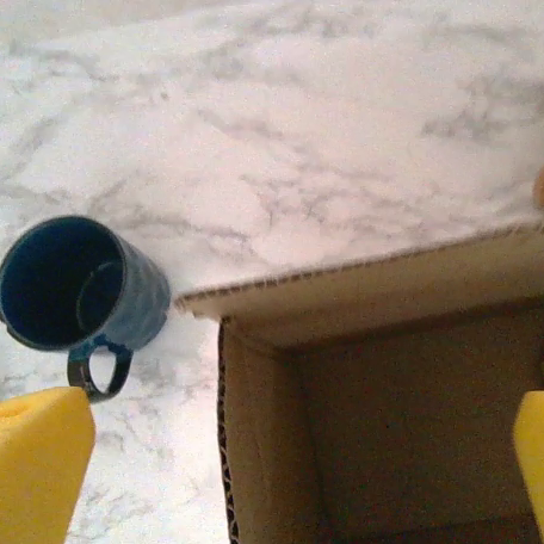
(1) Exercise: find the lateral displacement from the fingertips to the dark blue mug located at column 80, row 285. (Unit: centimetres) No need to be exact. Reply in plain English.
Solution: Measured sideways from the fingers, the position of the dark blue mug located at column 80, row 285 is 18 centimeters to the left.
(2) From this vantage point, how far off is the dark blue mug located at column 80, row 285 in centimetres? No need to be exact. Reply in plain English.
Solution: The range from the camera to the dark blue mug located at column 80, row 285 is 37 centimeters.
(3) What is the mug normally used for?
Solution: Drinking beverages such as coffee or tea.
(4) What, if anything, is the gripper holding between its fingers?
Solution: The gripper is not holding anything.
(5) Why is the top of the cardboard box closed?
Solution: It is not closed; the box is open.
